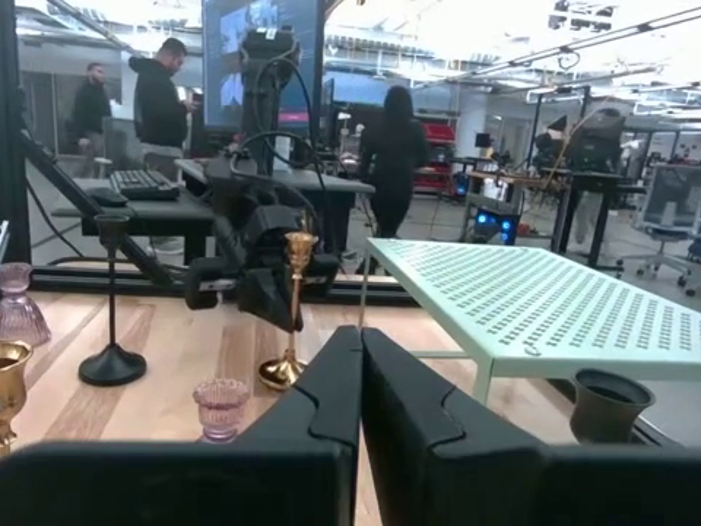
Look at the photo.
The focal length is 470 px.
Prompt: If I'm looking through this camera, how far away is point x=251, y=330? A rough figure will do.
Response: ~64 centimeters

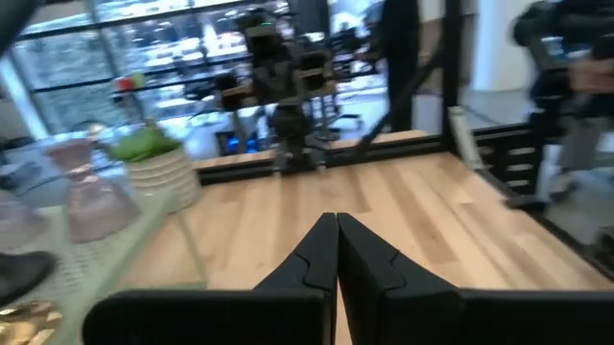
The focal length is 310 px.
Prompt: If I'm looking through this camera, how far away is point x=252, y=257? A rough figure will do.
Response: ~49 centimeters

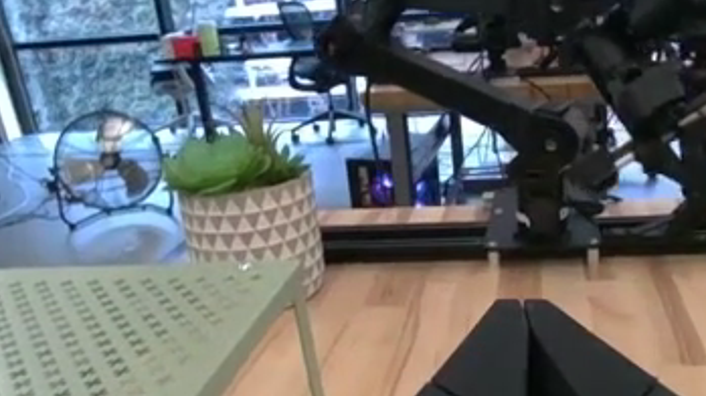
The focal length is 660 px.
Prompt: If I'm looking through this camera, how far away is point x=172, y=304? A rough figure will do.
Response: ~35 centimeters

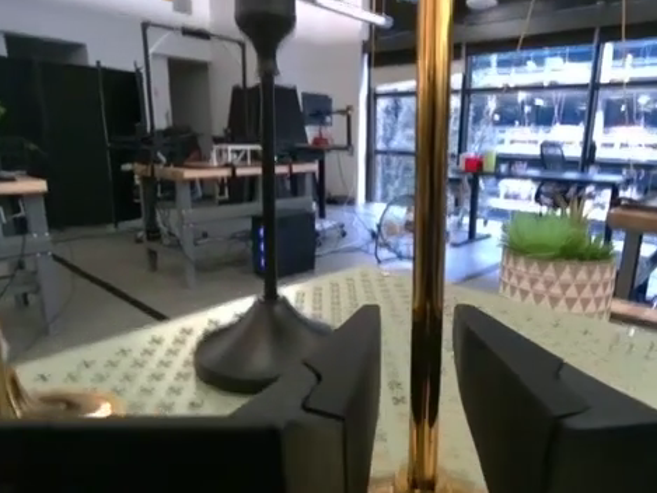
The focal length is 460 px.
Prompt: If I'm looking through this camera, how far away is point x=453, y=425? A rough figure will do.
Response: ~16 centimeters

